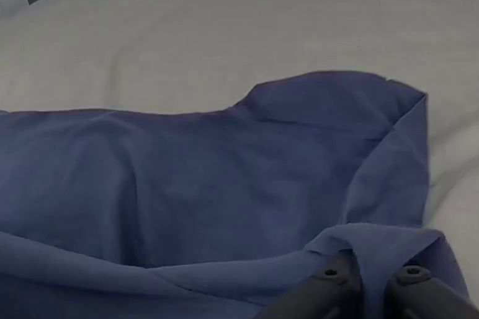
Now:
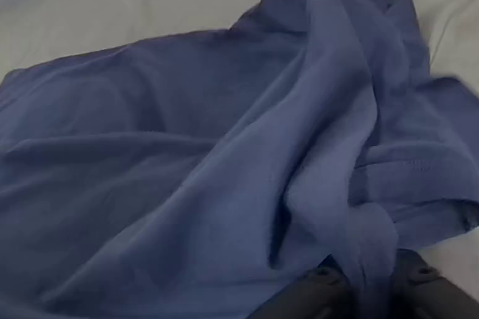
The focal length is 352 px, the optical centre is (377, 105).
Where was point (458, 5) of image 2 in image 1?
out of view
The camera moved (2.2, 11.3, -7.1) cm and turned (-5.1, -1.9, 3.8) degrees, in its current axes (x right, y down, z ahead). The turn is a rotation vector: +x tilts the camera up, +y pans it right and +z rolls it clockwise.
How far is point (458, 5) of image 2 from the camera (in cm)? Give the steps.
In image 1: out of view, so can't triangulate
Depth by eye ≈ 36.5 cm
